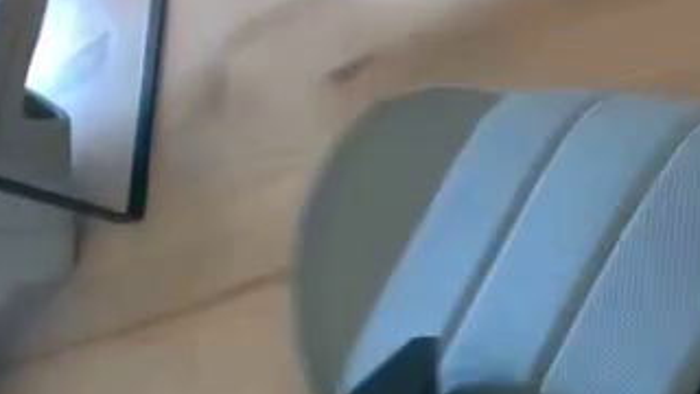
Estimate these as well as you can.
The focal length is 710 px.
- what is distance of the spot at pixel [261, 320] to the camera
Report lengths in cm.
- roughly 26.5 centimetres
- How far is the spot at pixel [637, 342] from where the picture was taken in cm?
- roughly 7.9 centimetres
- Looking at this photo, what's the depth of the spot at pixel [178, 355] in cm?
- roughly 29.2 centimetres
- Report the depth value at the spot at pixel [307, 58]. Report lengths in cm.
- roughly 28.7 centimetres
